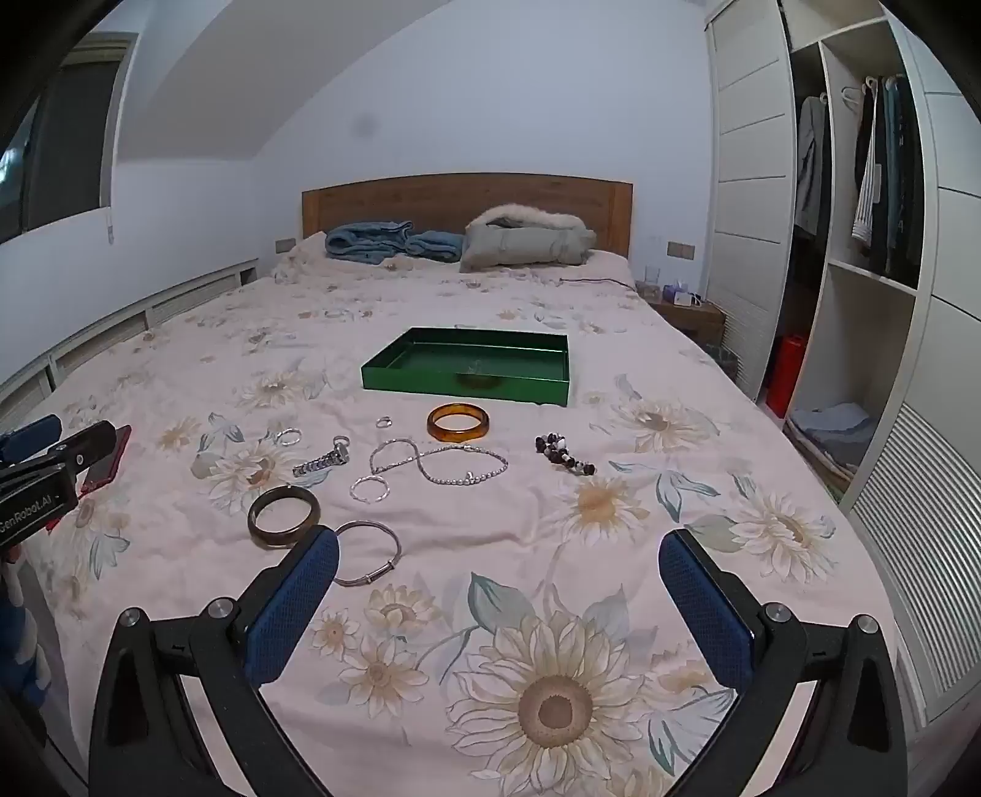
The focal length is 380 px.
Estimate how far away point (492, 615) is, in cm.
24.3
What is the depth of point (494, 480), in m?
0.373
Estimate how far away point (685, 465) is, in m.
0.383
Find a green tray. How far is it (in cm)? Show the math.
Position in the image: (434, 355)
Edge pixels: (377, 354), (568, 371)
Size in the image = √((568 - 377)² + (371 - 354)²) = 192 px
True size ≈ 31.7 cm
Distance = focal length × true size / size in the image = 380 × 31.7 / 192 = 62.7 cm
